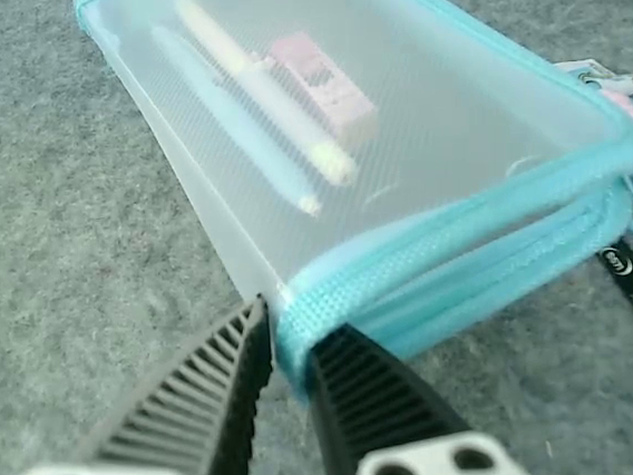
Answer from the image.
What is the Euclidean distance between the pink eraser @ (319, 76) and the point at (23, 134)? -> 0.139 m
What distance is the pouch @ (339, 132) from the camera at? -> 0.186 m
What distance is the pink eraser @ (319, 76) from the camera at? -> 0.202 m
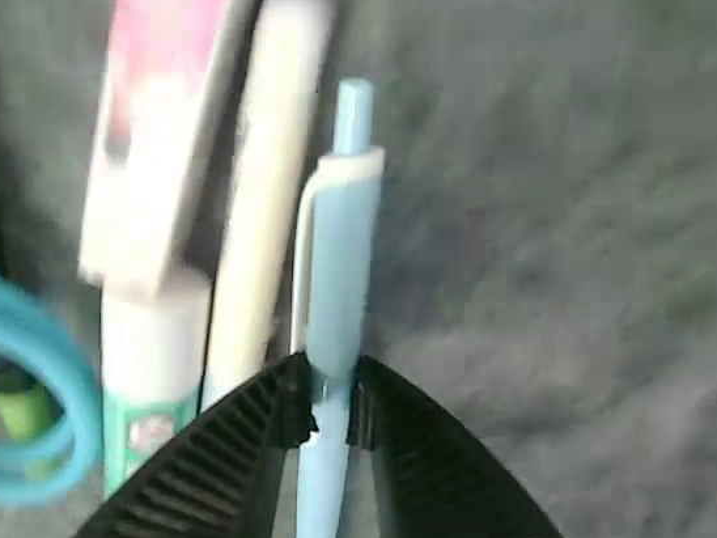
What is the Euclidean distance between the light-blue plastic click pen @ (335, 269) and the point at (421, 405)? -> 0.031 m
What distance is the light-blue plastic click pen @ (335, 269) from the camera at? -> 0.112 m
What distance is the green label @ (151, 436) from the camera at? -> 0.128 m
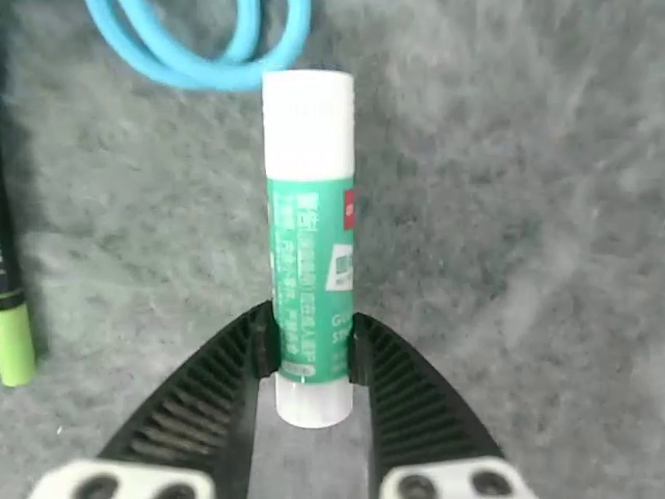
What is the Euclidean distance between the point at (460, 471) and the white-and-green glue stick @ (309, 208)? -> 0.060 m
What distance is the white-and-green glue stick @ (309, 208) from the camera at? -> 0.105 m
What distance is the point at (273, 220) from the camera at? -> 0.110 m
